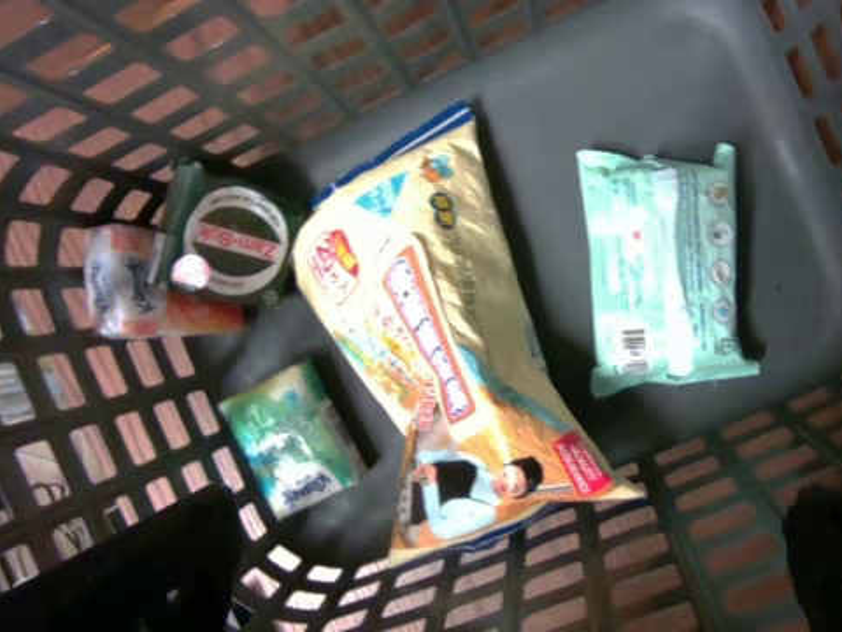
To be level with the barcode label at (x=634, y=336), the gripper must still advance 18.6 cm.
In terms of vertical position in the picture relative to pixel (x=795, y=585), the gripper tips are further up.
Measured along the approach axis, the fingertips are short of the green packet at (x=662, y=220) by 20.1 cm.
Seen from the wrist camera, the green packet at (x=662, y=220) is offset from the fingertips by 7.6 cm right.
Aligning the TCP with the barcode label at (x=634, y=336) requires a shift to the right.
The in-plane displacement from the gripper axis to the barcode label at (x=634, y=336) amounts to 6.5 cm right and 6.4 cm down.
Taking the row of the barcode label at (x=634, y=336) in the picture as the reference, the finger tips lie below it.
